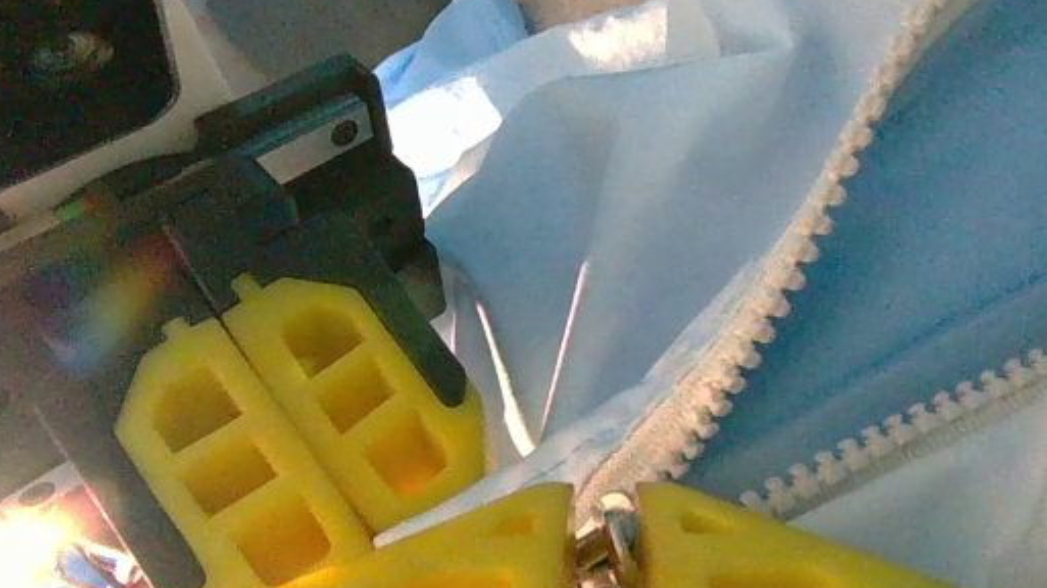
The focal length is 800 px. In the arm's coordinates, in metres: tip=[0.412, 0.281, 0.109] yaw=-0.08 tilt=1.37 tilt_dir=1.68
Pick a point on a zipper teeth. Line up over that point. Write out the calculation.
Zipper teeth: pixel (674, 433)
Where the gripper would land: (604, 523)
Offset right in the picture ≈ 0.008 m
Offset up in the picture ≈ 0.011 m
Picture right, in the arm's axes = (cos(yaw), sin(yaw)) = (cos(-0.08), sin(-0.08)) = (0.997, -0.080)
Picture up, in the arm's axes = (-sin(yaw), cos(yaw)) = (0.080, 0.997)
Move = offset right × picture right + offset up × picture up = 0.008 × (0.997, -0.080) + 0.011 × (0.080, 0.997) = (0.009, 0.010) m
Goal = tip + move = (0.412, 0.281) + (0.009, 0.010) = (0.421, 0.291) m
Distance to move = √(0.009² + 0.010²) = 0.013 m
Already lined up (within 0.02 m)? 0.013 < 0.02, so yes
